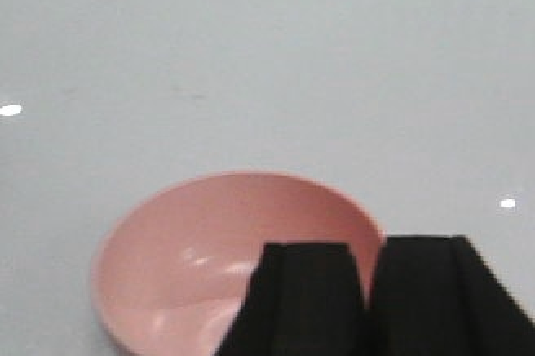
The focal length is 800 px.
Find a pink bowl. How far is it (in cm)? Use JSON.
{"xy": [173, 270], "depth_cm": 40.1}
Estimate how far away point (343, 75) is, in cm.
64.2
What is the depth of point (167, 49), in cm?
65.8
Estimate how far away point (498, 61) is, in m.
0.685
